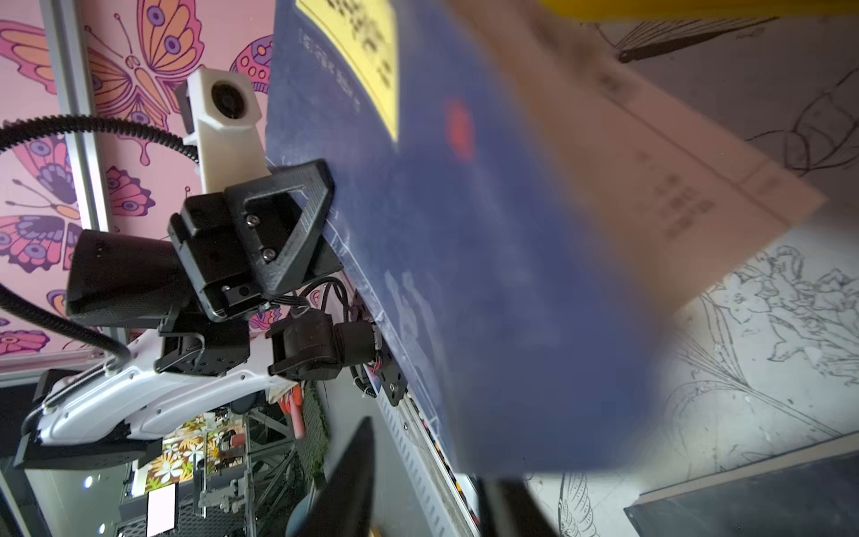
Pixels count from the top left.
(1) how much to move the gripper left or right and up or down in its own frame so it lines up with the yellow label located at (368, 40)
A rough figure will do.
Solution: Left: 1cm and up: 10cm
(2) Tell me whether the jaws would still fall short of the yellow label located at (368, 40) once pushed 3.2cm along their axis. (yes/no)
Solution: No
